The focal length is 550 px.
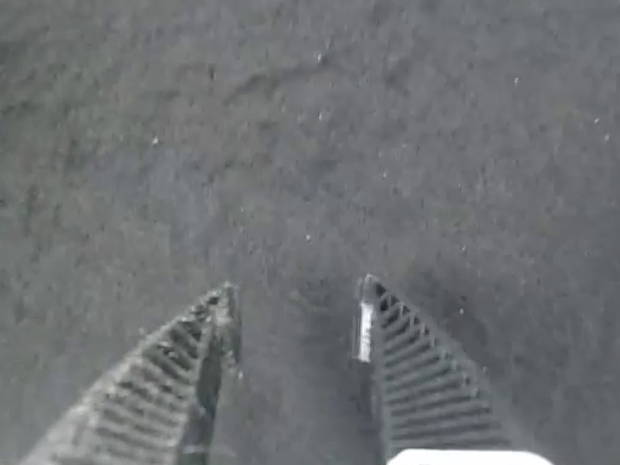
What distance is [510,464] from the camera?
0.080m

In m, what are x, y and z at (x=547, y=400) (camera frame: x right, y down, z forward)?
(0.069, 0.048, 0.163)

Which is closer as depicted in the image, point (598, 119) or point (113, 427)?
point (113, 427)

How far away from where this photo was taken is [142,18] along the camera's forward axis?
6.06 inches

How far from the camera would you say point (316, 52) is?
6.23 inches

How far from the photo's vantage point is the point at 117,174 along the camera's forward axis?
0.153 meters

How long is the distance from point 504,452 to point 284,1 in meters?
0.129

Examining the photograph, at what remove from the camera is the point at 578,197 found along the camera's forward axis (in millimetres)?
165

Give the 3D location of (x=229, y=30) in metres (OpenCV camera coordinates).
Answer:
(-0.023, -0.057, 0.156)

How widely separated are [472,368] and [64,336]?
10.9 cm

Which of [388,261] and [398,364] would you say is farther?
[388,261]

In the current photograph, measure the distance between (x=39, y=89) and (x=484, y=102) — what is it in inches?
4.98

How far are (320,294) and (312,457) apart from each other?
0.045m

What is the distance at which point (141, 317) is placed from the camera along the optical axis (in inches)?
5.99

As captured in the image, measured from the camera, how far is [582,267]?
0.165 meters

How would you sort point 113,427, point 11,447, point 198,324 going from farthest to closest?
point 11,447 → point 198,324 → point 113,427

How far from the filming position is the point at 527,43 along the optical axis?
0.164m

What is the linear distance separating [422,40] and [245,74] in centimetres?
5.2

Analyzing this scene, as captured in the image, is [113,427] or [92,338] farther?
[92,338]

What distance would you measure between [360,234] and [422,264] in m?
0.020

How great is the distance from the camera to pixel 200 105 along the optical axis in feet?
0.508

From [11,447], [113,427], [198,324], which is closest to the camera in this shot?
[113,427]

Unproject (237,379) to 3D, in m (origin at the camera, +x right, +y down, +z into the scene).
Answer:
(-0.020, 0.041, 0.154)
